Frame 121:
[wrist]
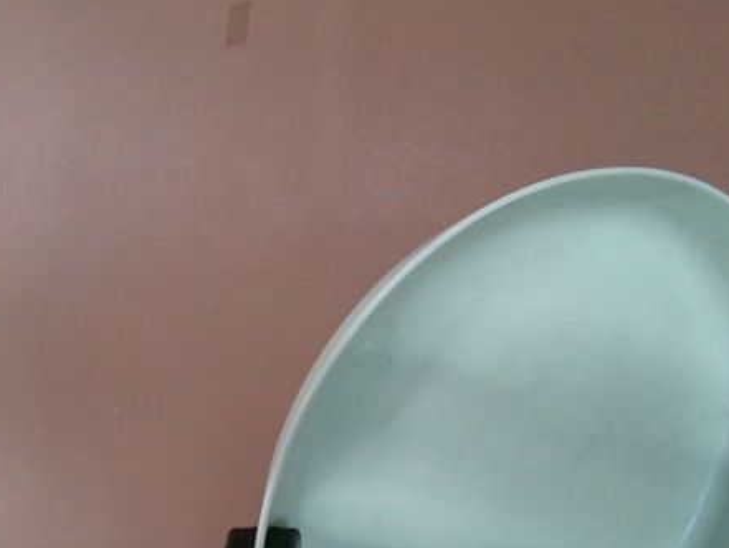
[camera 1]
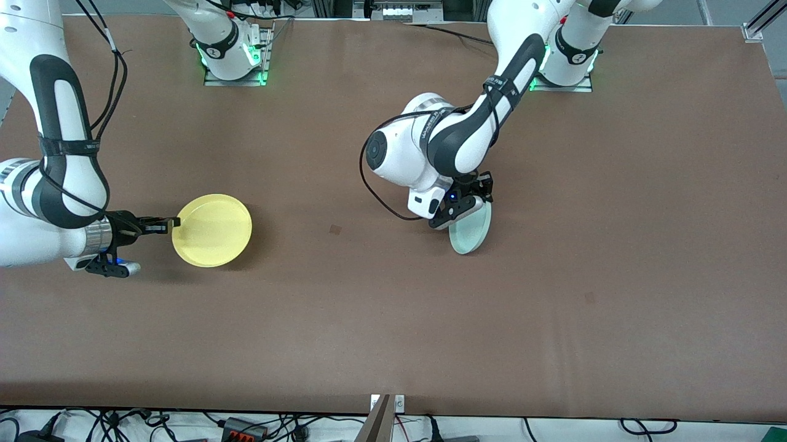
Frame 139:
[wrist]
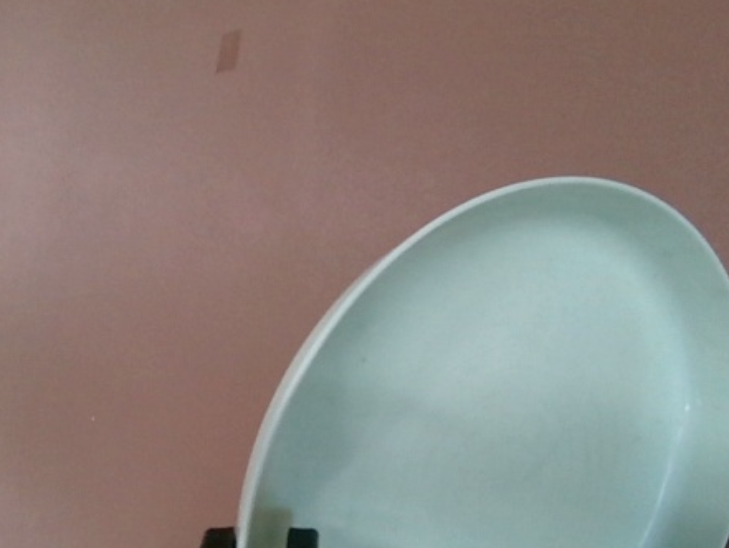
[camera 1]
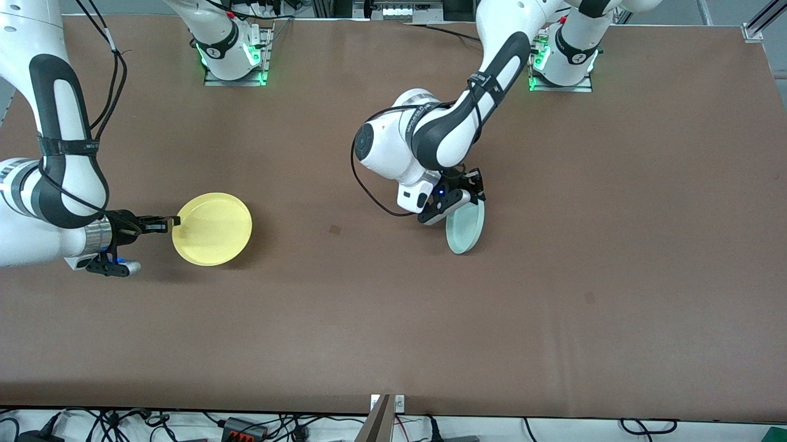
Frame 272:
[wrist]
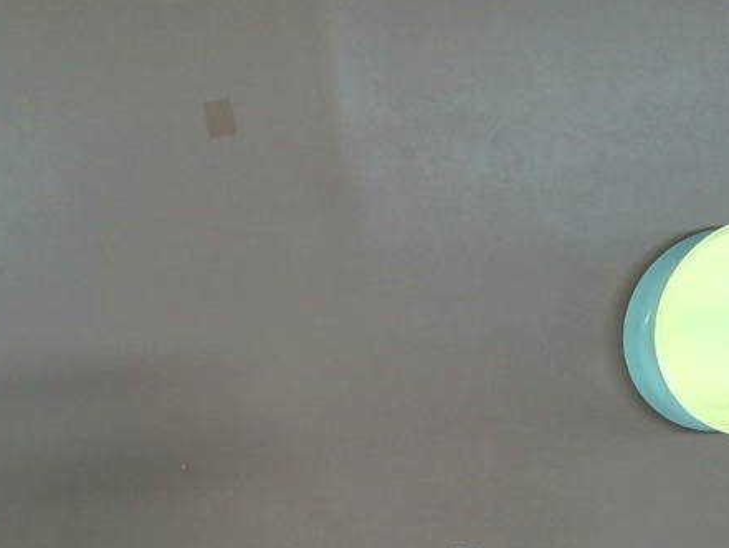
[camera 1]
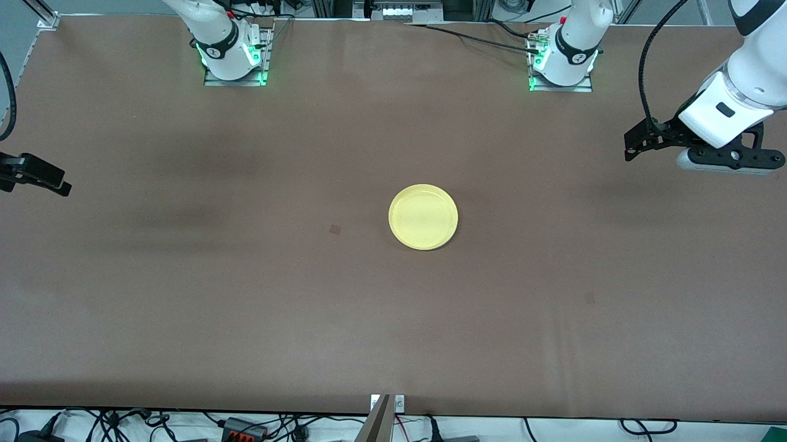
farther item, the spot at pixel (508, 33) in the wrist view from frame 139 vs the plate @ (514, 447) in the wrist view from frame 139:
The spot at pixel (508, 33) in the wrist view from frame 139
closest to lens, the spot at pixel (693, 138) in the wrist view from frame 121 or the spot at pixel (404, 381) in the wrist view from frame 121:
The spot at pixel (404, 381) in the wrist view from frame 121
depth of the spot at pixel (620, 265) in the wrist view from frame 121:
164 mm
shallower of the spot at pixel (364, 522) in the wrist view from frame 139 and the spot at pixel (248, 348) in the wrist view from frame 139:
The spot at pixel (364, 522) in the wrist view from frame 139
